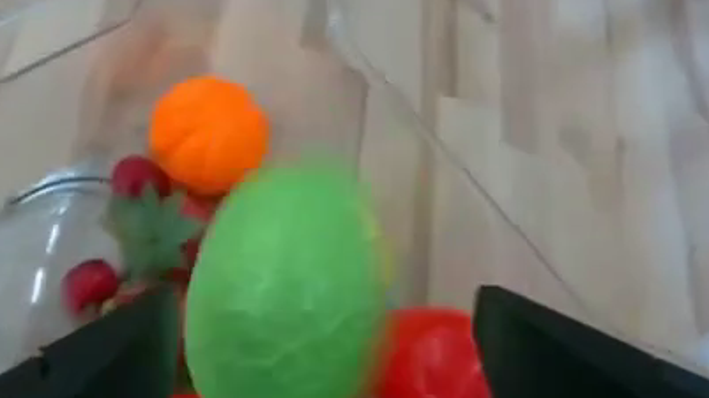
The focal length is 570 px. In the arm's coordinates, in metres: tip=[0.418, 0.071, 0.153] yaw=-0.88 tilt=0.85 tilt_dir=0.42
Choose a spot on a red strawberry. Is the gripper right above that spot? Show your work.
Red strawberry: at (137, 174)
Spot straight below the gripper: (298, 333)
Error right in the image: about -0.037 m
Error up in the image: about 0.084 m
Image right, in the arm's axes = (cos(yaw), sin(yaw)) = (cos(-0.88), sin(-0.88)) = (0.637, -0.771)
Image up, in the arm's axes = (-sin(yaw), cos(yaw)) = (0.771, 0.637)
Move = error right * image right + error up * image up = -0.037 * (0.637, -0.771) + 0.084 * (0.771, 0.637) = (0.041, 0.082) m
Target = tip + move = (0.418, 0.071) + (0.041, 0.082) = (0.459, 0.153) m
Distance to move = sqrt(0.041^2 + 0.082^2) = 0.092 m
Lined up (within 0.02 m)? 0.092 >= 0.02, so no
